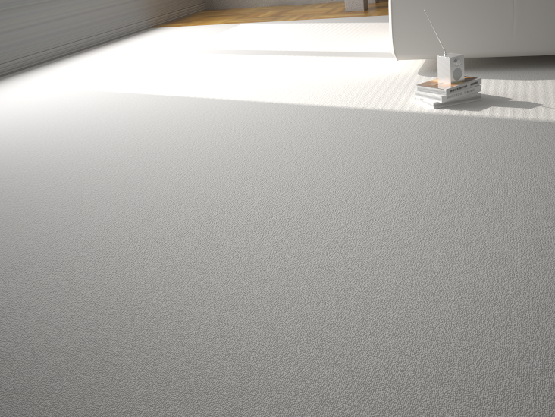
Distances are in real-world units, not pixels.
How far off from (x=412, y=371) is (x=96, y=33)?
5650 mm

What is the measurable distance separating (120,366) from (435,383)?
26.8 inches

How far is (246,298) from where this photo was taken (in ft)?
5.65

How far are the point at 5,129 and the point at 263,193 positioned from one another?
6.31 ft

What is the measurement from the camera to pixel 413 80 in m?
3.70

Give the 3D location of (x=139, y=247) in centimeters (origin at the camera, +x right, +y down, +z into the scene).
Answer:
(-42, 12, 208)

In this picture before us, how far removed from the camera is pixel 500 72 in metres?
3.67

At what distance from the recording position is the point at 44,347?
1629 mm

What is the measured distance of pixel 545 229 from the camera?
188cm

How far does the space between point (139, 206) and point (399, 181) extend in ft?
3.00

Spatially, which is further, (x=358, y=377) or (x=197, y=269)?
(x=197, y=269)

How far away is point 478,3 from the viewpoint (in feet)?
11.7

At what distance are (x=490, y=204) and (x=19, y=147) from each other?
227cm

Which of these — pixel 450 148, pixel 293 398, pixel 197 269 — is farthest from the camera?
pixel 450 148

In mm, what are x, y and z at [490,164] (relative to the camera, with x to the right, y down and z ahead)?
(771, -159, 2390)

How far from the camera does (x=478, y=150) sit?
254 cm

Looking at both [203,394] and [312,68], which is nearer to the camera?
[203,394]

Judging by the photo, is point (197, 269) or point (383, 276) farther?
point (197, 269)

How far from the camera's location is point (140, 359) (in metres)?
1.54

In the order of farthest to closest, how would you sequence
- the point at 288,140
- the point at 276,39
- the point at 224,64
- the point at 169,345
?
the point at 276,39 → the point at 224,64 → the point at 288,140 → the point at 169,345

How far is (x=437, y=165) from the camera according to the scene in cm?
244

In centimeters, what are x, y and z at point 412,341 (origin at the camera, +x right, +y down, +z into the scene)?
(29, 29, 147)

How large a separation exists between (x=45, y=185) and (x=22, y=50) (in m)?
3.14
